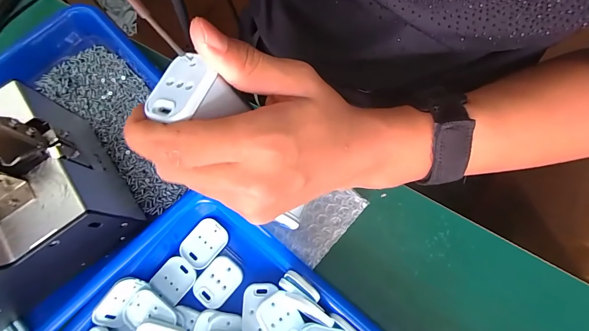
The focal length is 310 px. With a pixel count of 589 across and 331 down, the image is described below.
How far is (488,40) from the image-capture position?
0.617 ft

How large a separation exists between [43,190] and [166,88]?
4.77 inches

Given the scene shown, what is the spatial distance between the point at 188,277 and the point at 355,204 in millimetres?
154

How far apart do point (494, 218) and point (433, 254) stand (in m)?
0.169

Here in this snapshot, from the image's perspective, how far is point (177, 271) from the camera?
0.263 m

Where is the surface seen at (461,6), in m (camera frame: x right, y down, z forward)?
(0.095, -0.091, 0.179)

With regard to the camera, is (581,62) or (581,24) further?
(581,62)

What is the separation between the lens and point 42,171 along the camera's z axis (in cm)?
20.7

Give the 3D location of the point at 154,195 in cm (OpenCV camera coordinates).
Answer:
(-12.5, 2.7, 27.9)

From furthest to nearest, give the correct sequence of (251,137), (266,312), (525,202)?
(525,202), (266,312), (251,137)

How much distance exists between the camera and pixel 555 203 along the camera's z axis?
12.65 inches

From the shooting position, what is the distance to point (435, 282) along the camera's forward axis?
255mm

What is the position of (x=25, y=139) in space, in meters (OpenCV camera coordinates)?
(-0.181, -0.018, 0.210)

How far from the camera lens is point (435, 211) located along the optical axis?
0.277m

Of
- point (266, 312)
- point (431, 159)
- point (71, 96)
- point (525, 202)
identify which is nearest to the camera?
point (431, 159)

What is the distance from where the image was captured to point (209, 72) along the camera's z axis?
0.149 metres

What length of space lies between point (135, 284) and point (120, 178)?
9.4 cm

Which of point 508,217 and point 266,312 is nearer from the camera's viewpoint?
point 266,312

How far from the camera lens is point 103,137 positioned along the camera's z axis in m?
0.298

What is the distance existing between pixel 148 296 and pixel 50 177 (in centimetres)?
11.3

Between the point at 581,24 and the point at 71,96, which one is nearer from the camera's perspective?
the point at 581,24

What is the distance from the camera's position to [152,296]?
0.809 feet

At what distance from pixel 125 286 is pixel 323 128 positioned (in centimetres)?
19.8
